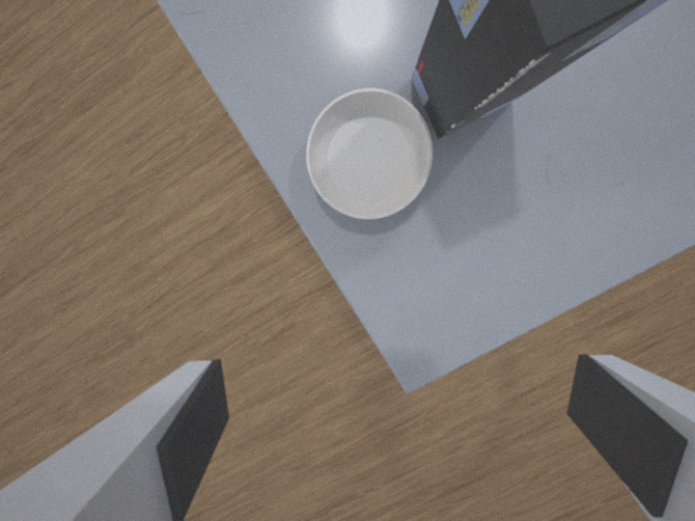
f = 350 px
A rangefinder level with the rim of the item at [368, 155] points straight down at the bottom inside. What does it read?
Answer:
roughly 17 millimetres
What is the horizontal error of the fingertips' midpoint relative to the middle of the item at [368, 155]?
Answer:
roughly 66 millimetres
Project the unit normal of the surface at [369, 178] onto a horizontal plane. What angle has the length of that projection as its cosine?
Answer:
roughly 90 deg
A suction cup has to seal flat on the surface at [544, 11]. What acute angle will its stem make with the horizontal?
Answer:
roughly 90 deg
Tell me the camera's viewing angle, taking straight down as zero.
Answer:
roughly 11 deg
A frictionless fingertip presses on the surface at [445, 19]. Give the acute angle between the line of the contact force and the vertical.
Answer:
roughly 90 deg
